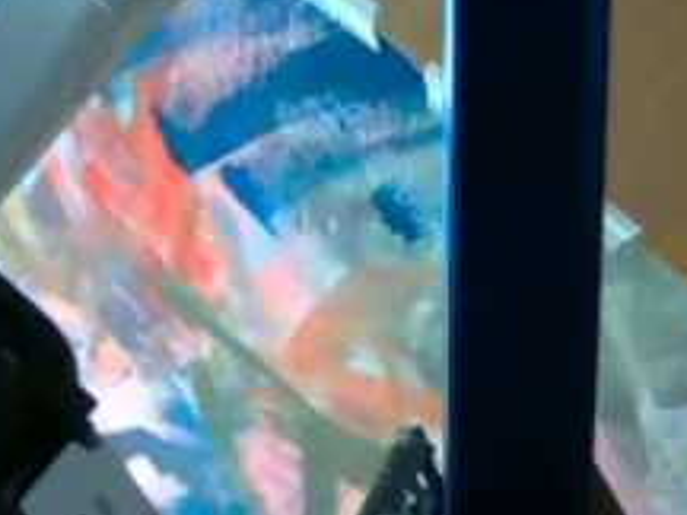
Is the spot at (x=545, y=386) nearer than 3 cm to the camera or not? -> no
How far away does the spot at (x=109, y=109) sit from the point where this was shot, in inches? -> around 41.8 in
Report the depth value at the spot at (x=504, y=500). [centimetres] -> around 6.7 cm
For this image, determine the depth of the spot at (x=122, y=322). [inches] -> around 48.7 in
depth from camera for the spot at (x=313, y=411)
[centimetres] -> around 119.2 cm
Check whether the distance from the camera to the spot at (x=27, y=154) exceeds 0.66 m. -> no
